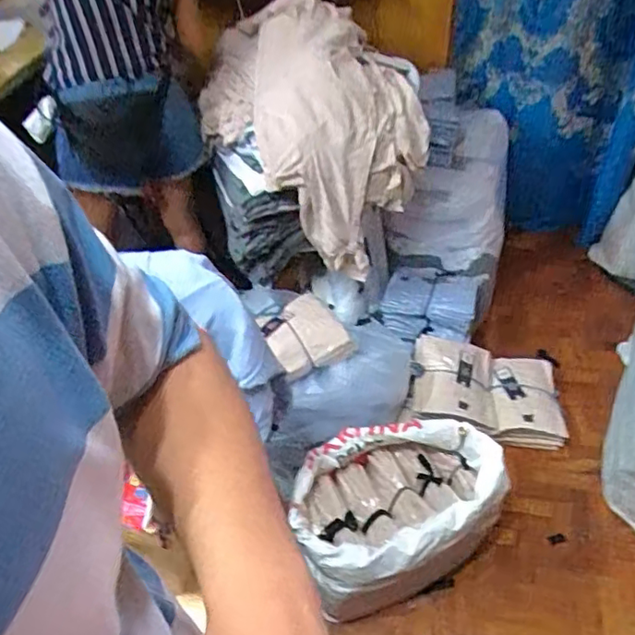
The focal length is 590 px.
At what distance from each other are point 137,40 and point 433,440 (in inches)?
42.65

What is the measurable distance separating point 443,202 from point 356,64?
50.6 centimetres

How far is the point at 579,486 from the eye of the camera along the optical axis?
4.801ft

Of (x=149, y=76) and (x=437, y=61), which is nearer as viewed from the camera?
(x=149, y=76)

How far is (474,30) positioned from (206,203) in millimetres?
869

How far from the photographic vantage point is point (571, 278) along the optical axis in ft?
6.401

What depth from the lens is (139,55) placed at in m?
1.286

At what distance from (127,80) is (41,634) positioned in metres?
1.293

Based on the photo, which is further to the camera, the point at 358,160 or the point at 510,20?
the point at 510,20

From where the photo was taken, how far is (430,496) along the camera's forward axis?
1264 millimetres

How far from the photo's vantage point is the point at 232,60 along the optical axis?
148.1cm

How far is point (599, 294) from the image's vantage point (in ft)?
6.225

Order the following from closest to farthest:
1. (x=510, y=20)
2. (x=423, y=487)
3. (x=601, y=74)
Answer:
1. (x=423, y=487)
2. (x=510, y=20)
3. (x=601, y=74)

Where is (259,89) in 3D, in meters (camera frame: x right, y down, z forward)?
(-0.133, -0.524, 1.362)

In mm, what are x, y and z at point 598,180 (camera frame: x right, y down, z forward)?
(968, -472, 2042)

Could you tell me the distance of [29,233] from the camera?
0.810ft

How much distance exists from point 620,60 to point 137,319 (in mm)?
1735

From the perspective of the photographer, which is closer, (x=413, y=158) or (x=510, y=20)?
(x=413, y=158)

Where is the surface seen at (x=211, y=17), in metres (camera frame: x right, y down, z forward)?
(-0.287, -0.814, 1.609)

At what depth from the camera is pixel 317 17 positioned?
4.494ft

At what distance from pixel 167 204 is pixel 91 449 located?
1412 mm

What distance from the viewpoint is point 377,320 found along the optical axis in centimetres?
165.3

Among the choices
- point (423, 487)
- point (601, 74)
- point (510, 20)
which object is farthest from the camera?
point (601, 74)
